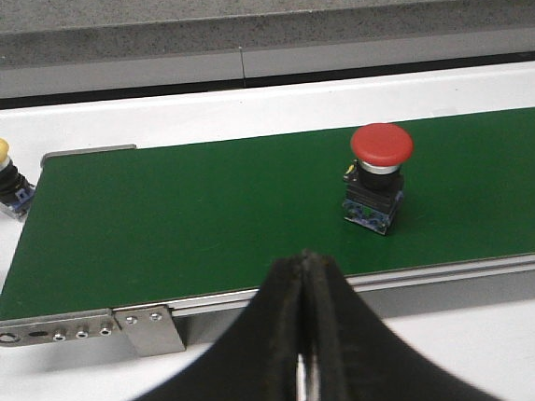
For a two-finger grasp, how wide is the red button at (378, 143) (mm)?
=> Around 38 millimeters, I'd say.
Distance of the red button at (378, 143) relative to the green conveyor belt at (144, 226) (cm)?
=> approx 18.0 centimeters
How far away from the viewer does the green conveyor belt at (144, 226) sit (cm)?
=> That's 33.7 centimeters.
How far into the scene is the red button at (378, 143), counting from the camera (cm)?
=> The depth is 29.0 centimeters.
